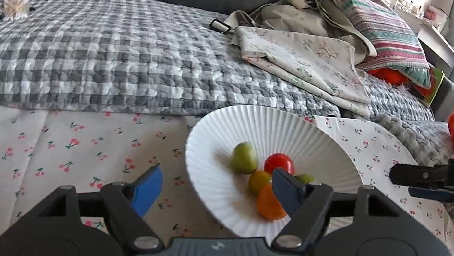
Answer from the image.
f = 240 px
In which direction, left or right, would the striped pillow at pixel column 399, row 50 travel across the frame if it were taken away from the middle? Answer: Right
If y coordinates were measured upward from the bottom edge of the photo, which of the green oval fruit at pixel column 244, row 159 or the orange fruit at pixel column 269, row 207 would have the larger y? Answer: The green oval fruit
